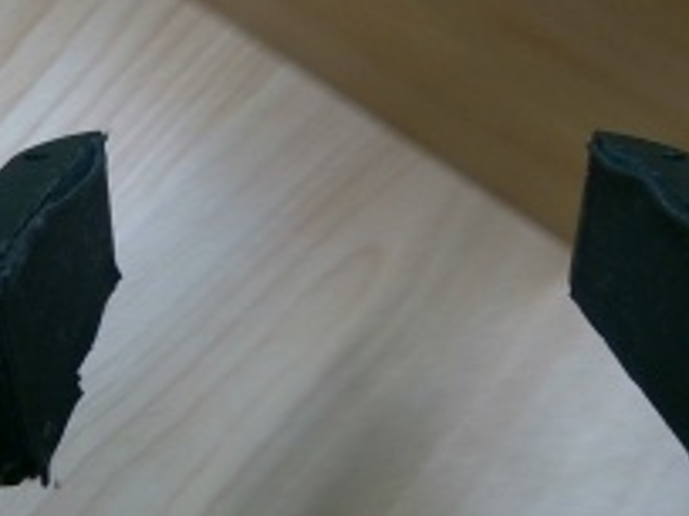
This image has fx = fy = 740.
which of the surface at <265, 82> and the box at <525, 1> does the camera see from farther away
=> the surface at <265, 82>
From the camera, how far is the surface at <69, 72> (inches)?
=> 6.8 in
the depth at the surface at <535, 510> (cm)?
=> 14.3 cm
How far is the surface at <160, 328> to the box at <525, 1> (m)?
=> 0.094 m
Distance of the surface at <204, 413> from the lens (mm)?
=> 145 mm
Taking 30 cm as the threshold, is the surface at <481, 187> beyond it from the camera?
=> nope
